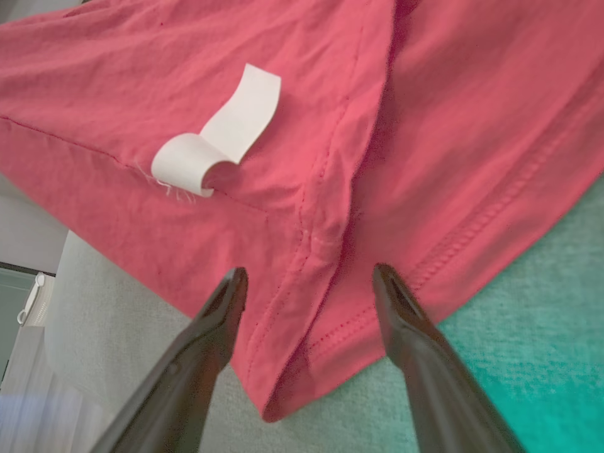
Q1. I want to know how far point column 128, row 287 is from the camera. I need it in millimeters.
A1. Approx. 247 millimeters

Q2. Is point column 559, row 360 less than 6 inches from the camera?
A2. Yes

